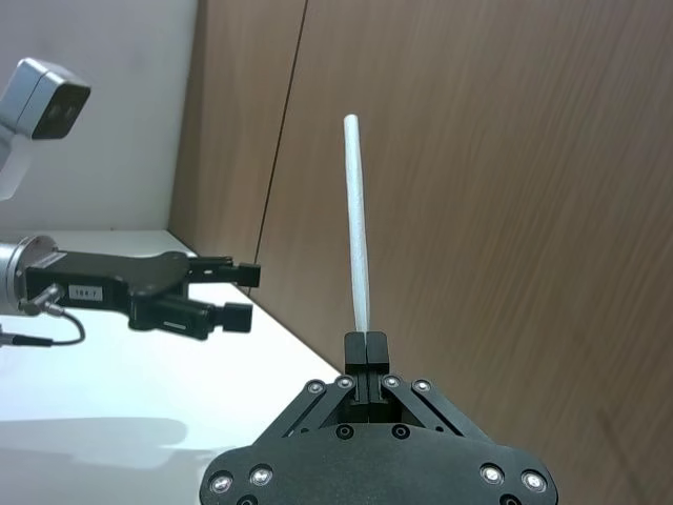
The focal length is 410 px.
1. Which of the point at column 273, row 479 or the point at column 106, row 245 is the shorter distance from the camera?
point at column 273, row 479
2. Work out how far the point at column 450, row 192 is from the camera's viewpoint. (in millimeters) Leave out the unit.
438
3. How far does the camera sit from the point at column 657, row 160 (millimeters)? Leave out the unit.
314
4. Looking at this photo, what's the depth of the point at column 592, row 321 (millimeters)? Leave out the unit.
354
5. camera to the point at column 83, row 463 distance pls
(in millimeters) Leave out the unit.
353
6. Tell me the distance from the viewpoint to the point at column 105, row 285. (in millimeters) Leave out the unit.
287
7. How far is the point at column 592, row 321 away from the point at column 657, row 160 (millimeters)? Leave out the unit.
139
